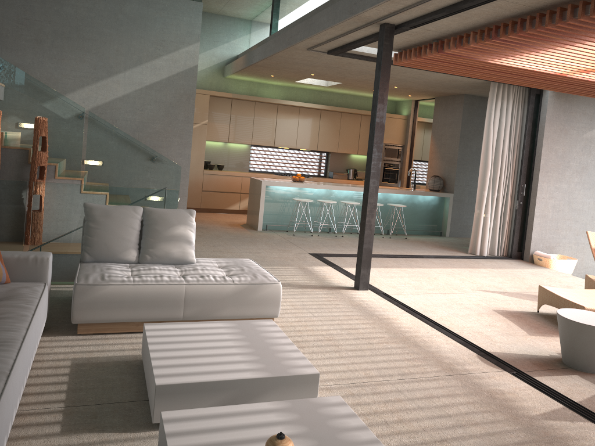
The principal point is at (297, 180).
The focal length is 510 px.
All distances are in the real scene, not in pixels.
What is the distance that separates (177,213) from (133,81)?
4.38 meters

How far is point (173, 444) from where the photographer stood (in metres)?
2.09

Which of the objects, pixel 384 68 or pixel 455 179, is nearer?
pixel 384 68

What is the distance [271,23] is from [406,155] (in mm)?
4746

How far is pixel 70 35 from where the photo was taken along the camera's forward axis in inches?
310

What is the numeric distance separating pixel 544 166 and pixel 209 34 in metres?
7.22

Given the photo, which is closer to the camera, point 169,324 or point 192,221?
point 169,324

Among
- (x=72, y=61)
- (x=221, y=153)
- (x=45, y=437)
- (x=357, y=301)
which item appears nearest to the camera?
(x=45, y=437)

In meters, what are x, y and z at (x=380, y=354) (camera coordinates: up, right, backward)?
(-1.33, 0.63, -3.91)

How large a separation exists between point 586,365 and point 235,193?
26.4 ft

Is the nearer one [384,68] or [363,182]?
[384,68]

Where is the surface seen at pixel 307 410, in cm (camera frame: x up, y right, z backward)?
(-111, 5, -246)

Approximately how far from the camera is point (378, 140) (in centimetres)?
564

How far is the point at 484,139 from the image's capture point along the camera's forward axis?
8.67 metres

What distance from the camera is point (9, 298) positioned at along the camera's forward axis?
3220mm

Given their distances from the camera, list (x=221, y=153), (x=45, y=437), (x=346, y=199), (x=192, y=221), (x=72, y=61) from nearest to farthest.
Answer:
(x=45, y=437) < (x=192, y=221) < (x=72, y=61) < (x=346, y=199) < (x=221, y=153)

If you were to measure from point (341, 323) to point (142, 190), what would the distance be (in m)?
2.32

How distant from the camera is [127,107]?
8.24 meters

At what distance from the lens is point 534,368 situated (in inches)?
156

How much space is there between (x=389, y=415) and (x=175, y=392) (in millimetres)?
1253

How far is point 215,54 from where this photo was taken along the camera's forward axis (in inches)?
444

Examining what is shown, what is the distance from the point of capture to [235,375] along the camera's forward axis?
2769 mm

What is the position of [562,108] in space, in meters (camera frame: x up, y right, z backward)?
(1.19, 4.42, -8.57)
